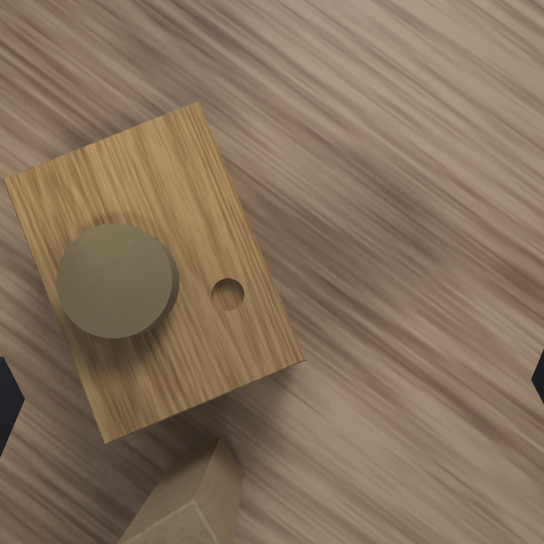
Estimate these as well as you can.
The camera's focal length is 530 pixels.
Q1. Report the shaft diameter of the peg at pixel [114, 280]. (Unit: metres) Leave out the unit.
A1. 0.038

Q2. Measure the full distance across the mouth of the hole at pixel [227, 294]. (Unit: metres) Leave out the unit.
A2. 0.012

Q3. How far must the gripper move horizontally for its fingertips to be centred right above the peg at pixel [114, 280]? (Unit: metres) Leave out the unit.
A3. 0.058

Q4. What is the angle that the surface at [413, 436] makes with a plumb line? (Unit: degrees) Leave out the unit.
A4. 90

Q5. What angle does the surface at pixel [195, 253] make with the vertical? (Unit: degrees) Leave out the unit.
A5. 90

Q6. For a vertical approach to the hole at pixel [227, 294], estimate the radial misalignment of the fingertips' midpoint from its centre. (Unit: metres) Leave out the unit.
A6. 0.025

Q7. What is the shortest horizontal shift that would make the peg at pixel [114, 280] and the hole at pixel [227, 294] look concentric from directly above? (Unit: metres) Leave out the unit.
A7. 0.037

